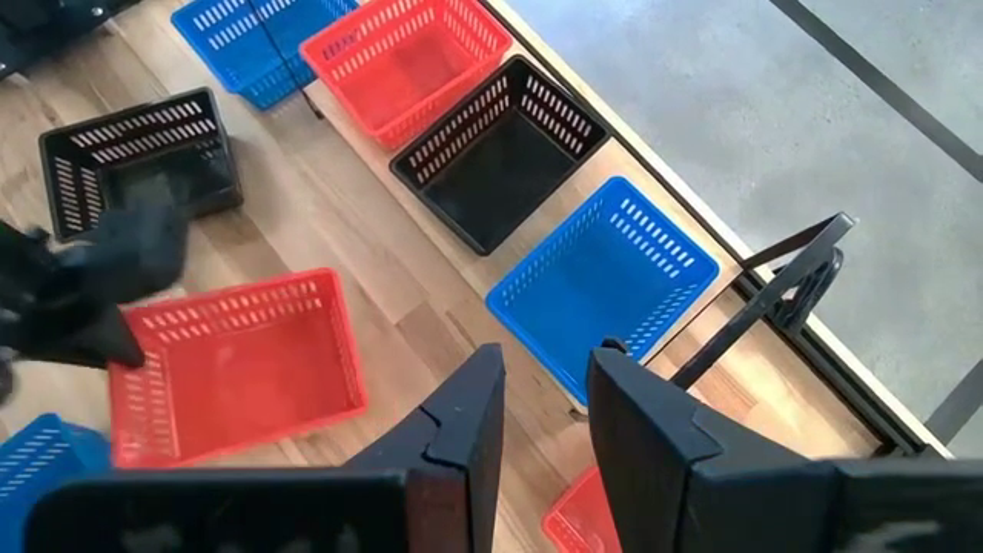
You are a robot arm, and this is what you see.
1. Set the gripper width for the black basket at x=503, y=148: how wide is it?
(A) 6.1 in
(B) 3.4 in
A
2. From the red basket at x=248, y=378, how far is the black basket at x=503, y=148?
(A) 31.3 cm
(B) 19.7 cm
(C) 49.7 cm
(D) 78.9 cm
A
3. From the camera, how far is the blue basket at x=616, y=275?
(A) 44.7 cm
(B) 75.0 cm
A
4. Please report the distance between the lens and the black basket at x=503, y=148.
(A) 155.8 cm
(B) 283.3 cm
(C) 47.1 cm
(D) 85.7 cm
C
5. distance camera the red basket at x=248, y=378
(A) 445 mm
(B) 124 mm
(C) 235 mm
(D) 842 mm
A
